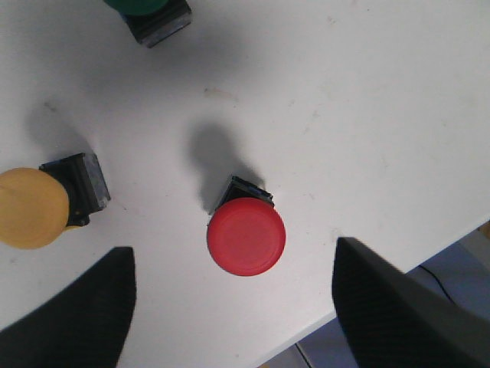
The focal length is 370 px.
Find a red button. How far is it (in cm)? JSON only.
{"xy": [246, 230], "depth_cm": 17.9}
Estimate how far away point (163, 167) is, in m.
0.255
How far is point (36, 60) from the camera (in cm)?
24.3
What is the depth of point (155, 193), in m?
0.256
